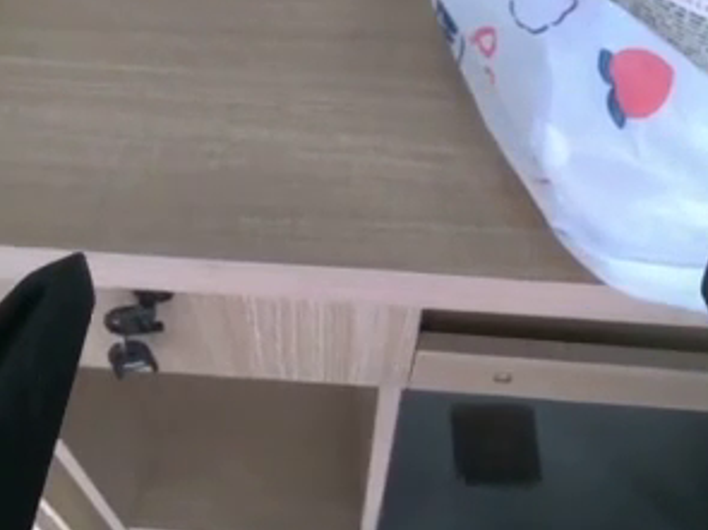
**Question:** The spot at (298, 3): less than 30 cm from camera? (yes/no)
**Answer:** No.

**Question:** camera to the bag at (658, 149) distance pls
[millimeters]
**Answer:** About 307 mm.

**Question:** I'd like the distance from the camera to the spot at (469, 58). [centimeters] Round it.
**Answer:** About 38 cm.

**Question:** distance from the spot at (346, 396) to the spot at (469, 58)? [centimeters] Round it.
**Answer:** About 65 cm.

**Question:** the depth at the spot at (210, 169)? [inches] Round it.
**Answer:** About 16 in.

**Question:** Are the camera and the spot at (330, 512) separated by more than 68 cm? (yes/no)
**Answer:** Yes.

